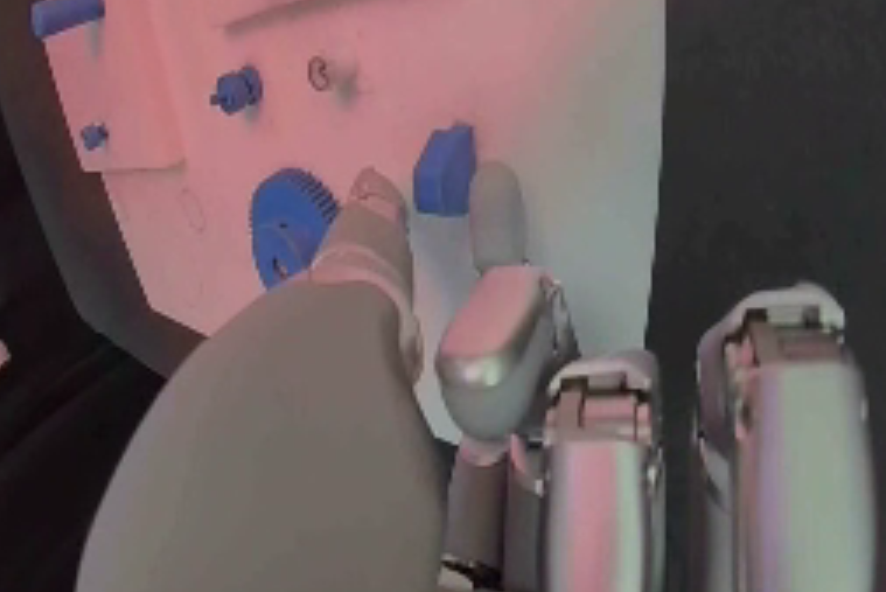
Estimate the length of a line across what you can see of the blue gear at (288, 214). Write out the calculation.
True size ≈ 4.3 cm
Opposite edges: (260, 271), (307, 177)
Size in pixels = √((307 − 260)² + (271 − 177)²) = 105 px
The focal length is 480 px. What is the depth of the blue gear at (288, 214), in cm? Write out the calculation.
Distance from the camera = focal length × true size ÷ size in pixels = 480 × 4.3 ÷ 105 = 19.7 cm
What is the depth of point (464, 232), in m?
0.166
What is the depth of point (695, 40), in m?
0.102
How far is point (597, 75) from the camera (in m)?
0.120
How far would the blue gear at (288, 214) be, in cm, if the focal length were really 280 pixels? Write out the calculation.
Distance from the camera = focal length × true size ÷ size in pixels = 280 × 4.3 ÷ 105 = 11.5 cm
